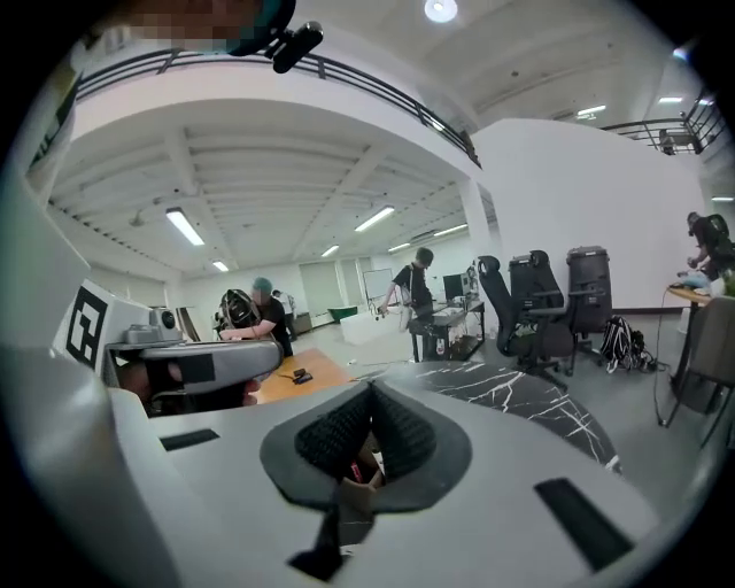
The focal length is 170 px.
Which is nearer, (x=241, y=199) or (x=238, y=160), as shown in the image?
(x=238, y=160)

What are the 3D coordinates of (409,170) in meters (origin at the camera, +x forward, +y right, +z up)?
(2.306, 0.582, 1.927)

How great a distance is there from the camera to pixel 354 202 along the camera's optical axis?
122.36 inches

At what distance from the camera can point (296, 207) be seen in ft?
9.068

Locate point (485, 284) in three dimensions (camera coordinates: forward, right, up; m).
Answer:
(1.186, 0.861, 0.092)

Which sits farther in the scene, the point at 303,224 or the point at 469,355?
the point at 303,224

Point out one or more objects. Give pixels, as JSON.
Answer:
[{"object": "red marker", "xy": [354, 469]}]

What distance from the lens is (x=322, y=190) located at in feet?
7.994

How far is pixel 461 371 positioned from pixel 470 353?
162.0cm

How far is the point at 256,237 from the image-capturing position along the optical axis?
11.463ft

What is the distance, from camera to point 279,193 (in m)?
2.203

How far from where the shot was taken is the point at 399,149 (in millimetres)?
1540

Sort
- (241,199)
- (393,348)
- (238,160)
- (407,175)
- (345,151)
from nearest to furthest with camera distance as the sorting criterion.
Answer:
(238,160), (345,151), (241,199), (407,175), (393,348)

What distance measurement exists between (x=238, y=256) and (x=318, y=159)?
4.114 meters

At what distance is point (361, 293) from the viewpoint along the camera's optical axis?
20.227ft

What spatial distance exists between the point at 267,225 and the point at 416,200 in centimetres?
320.3

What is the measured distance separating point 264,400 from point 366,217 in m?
4.063

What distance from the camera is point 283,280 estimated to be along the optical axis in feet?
18.400
